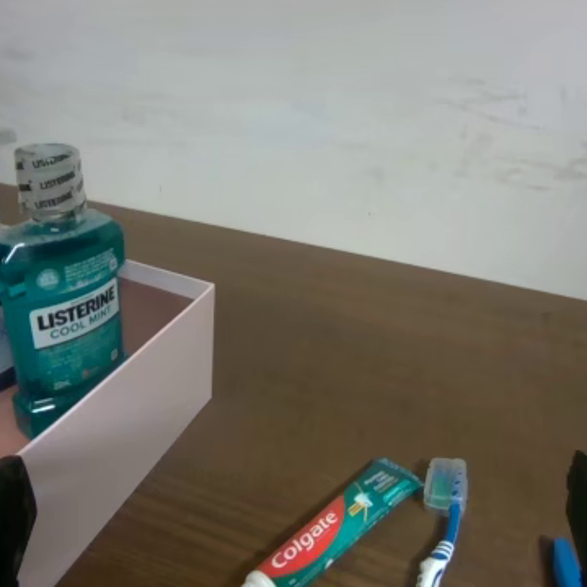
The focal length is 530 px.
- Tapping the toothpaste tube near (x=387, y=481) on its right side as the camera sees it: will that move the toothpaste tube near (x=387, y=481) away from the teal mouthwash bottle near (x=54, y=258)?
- No
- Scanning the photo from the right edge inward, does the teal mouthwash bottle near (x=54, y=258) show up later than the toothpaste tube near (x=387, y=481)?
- Yes
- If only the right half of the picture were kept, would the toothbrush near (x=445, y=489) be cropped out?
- No
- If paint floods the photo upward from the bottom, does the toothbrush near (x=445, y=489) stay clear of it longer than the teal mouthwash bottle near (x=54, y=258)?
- No
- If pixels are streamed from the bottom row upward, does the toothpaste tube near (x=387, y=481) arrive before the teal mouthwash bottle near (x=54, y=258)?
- Yes
